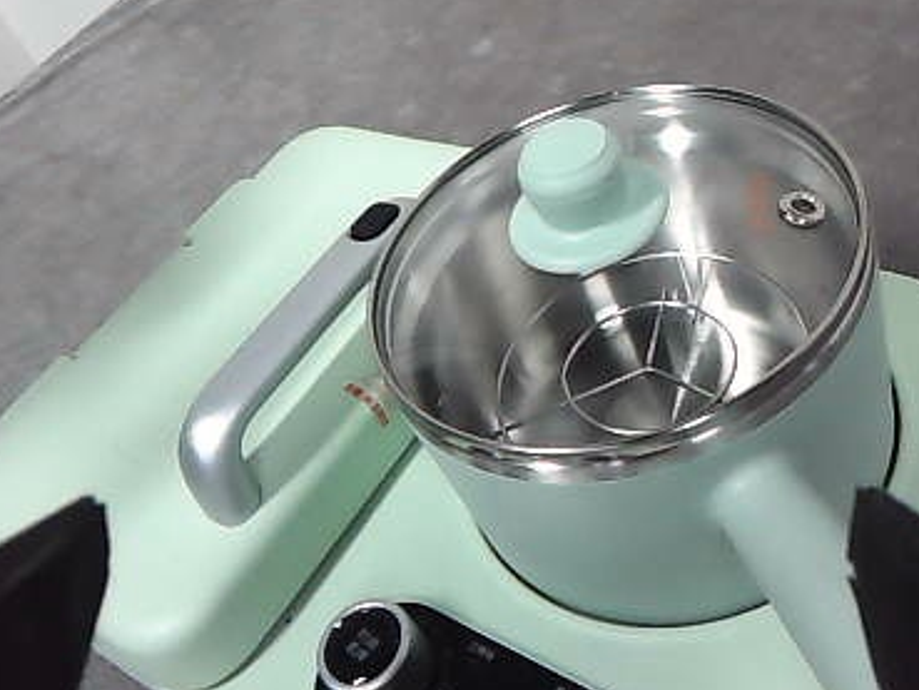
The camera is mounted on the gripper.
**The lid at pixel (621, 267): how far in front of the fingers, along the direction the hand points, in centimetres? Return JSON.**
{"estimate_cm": 22.0}

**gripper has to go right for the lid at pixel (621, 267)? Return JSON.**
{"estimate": true}

